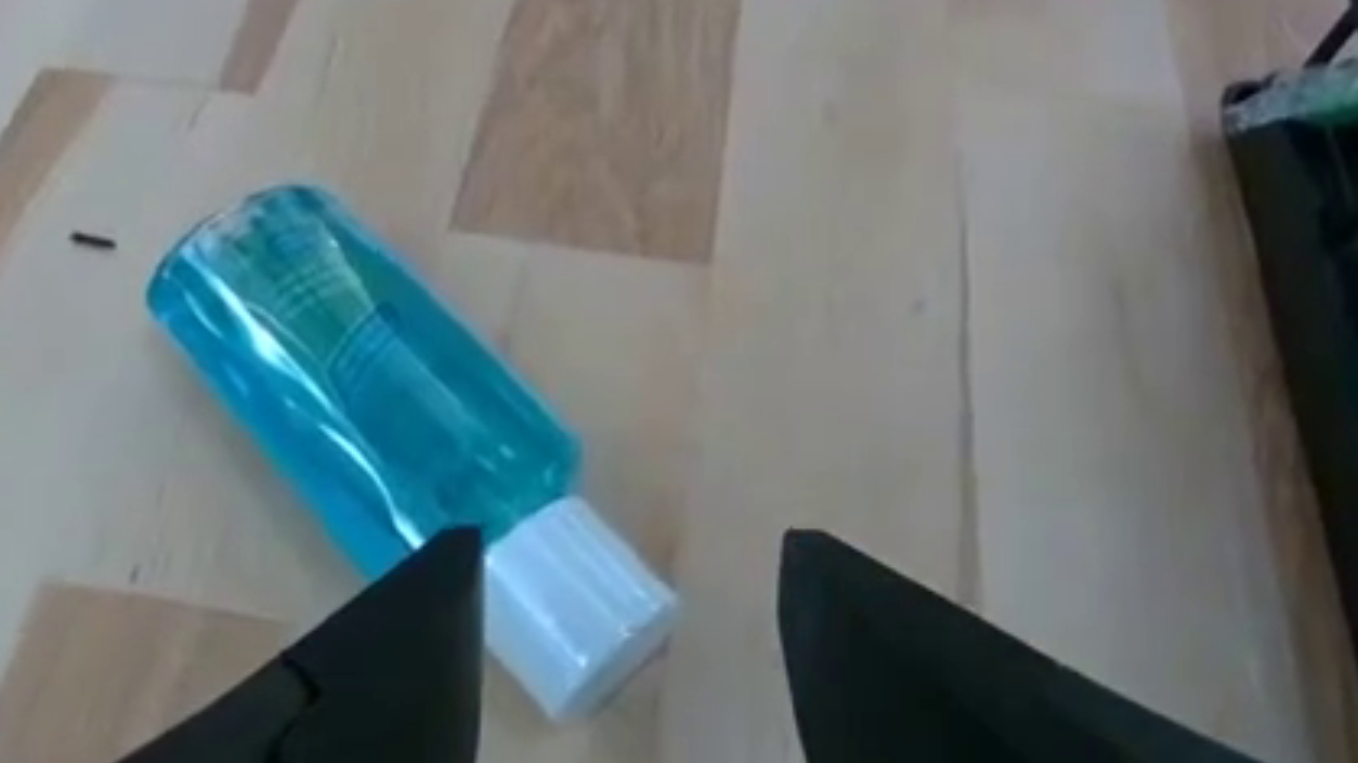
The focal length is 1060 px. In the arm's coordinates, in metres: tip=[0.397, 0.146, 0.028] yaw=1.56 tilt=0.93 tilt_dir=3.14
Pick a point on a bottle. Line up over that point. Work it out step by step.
Bottle: pixel (420, 446)
Where the gripper would land: (621, 635)
Gap right in the picture ≈ -0.025 m
Gap up in the picture ≈ 0.026 m
Picture right, in the arm's axes = (cos(yaw), sin(yaw)) = (cos(1.56), sin(1.56)) = (0.011, 1.000)
Picture up, in the arm's axes = (-sin(yaw), cos(yaw)) = (-1.000, 0.011)
Move = gap right × picture right + gap up × picture up = -0.025 × (0.011, 1.000) + 0.026 × (-1.000, 0.011) = (-0.026, -0.025) m
New position = tip + move = (0.397, 0.146) + (-0.026, -0.025) = (0.371, 0.121) m
Distance to move = √((-0.026)² + (-0.025)²) = 0.036 m
Lined up already (within 0.02 m)? 0.036 ≥ 0.02, so no
